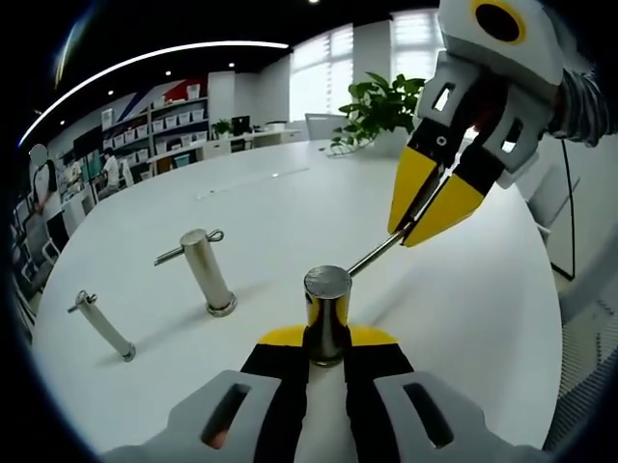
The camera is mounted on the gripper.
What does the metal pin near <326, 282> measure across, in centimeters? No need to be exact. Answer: 2 centimeters.
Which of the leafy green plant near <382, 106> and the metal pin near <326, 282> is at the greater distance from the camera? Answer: The leafy green plant.
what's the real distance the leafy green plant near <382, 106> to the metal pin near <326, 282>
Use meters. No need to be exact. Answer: 0.76 meters.
